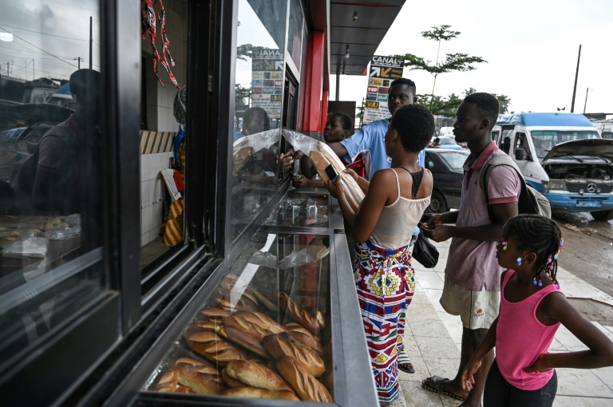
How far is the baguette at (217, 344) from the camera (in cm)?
121.5
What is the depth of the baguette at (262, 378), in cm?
112.1
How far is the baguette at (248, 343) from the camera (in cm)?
129.9
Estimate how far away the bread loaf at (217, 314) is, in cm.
138.6
